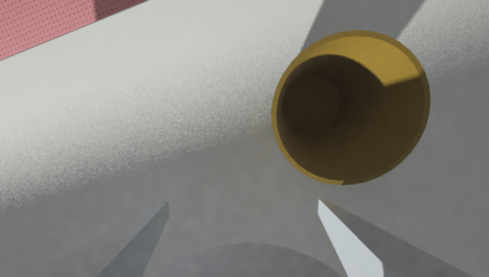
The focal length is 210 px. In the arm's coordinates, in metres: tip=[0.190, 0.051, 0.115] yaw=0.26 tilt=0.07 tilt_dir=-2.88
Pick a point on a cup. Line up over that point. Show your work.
Cup: at (350, 107)
Where the gripper would land: (248, 166)
Offset right in the picture ~ 0.092 m
Offset up in the picture ~ 0.065 m
Picture right, in the arm's axes = (cos(yaw), sin(yaw)) = (cos(0.26), sin(0.26)) = (0.966, 0.257)
Picture up, in the arm's axes = (-sin(yaw), cos(yaw)) = (-0.257, 0.966)
Move = offset right * picture right + offset up * picture up = 0.092 * (0.966, 0.257) + 0.065 * (-0.257, 0.966) = (0.072, 0.086) m
New position = tip + move = (0.190, 0.051) + (0.072, 0.086) = (0.262, 0.137) m
Distance to move = sqrt(0.072**2 + 0.086**2) = 0.112 m
Already lined up (within 0.02 m)? 0.112 >= 0.02, so no
